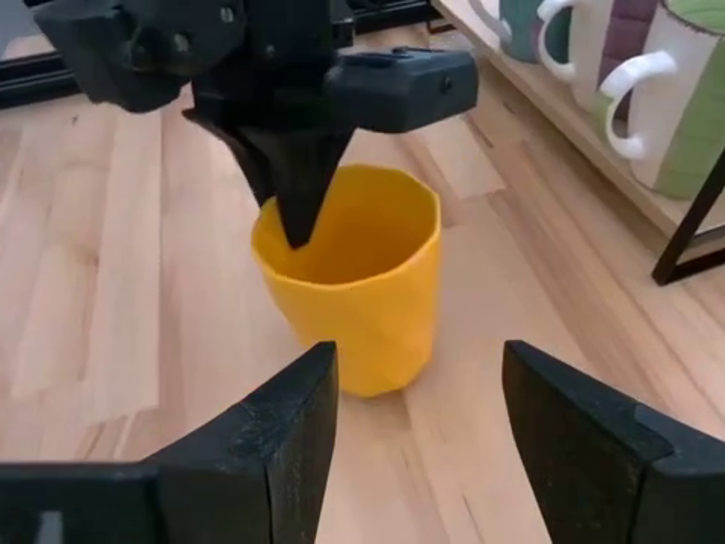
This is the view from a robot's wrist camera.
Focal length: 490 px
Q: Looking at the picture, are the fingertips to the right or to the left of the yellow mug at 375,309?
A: right
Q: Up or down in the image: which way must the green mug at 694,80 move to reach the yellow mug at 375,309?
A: down
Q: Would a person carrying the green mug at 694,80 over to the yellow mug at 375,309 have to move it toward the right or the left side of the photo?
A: left
